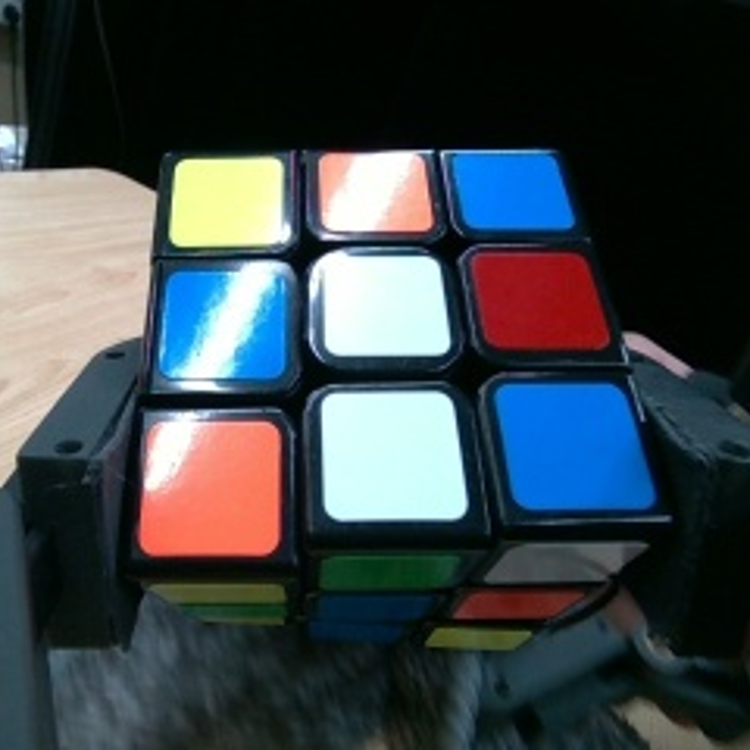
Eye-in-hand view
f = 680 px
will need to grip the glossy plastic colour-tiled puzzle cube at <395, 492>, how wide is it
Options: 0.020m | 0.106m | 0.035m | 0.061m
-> 0.061m
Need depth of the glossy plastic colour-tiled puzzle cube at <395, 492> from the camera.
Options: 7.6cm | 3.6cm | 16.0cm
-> 7.6cm
